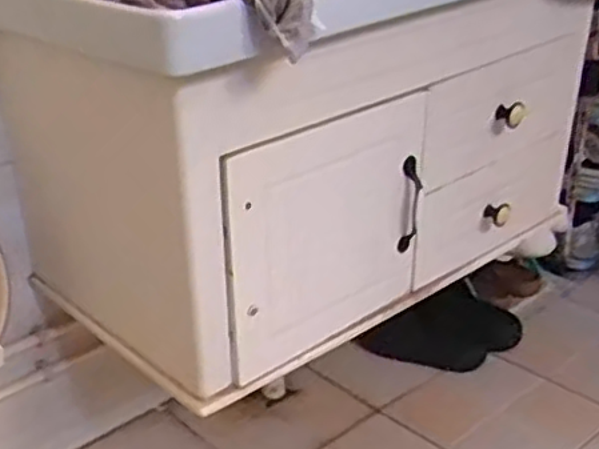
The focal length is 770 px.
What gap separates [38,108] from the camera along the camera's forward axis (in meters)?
1.050

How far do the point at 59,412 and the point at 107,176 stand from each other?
1.672 feet

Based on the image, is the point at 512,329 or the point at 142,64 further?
the point at 512,329

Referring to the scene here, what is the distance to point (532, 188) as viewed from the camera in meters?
1.405

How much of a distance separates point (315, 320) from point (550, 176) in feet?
2.028

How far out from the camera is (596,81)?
173.9 centimetres

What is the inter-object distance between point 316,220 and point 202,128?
23.5 centimetres

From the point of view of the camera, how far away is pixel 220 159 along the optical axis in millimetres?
820

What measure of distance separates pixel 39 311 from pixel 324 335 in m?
0.516

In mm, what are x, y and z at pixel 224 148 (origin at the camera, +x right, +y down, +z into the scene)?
(-80, -79, 818)

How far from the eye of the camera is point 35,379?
4.182ft

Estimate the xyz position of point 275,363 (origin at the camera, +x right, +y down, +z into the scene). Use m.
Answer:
(-0.031, 0.176, 0.971)

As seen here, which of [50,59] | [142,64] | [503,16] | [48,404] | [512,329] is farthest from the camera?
[512,329]

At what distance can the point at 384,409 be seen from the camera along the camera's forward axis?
1.503 metres

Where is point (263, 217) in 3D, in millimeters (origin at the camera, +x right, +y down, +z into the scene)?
(-43, -7, 890)

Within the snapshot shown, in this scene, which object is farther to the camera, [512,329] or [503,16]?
[512,329]

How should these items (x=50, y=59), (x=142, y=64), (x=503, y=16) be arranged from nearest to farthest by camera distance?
(x=142, y=64) → (x=50, y=59) → (x=503, y=16)

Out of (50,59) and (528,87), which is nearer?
(50,59)

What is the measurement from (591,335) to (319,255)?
97.4 cm

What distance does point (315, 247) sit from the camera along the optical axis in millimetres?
982

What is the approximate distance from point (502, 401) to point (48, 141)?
0.990 m

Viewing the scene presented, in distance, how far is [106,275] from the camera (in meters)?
1.104

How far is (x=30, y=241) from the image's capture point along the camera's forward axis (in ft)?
3.968
